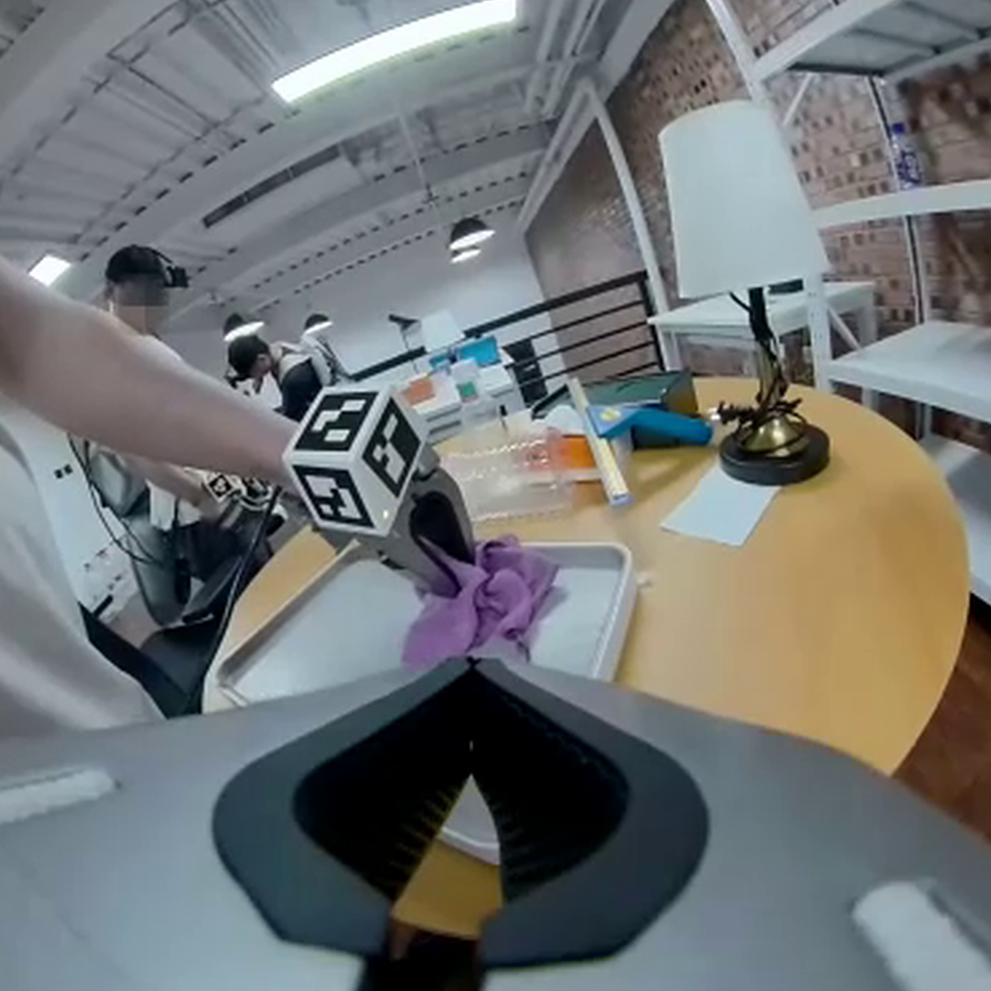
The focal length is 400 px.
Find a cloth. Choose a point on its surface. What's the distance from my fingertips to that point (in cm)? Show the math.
Where the fingertips would meet: at (457, 655), depth ≈ 10.7 cm
Cloth: at (490, 594), depth ≈ 34.7 cm
Forward = object depth − fingertip depth = 34.7 − 10.7 = 24.0 cm
Right of the fingertips ≈ 1.3 cm
Down from the fingertips ≈ 6.2 cm
Distance = √(forward² + right² + down²) = √(24.0² + 1.3² + 6.2²) = 24.8 cm
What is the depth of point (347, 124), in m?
2.243
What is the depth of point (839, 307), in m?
1.024
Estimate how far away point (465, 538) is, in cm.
37.2
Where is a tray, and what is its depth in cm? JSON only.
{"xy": [310, 635], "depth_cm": 41.8}
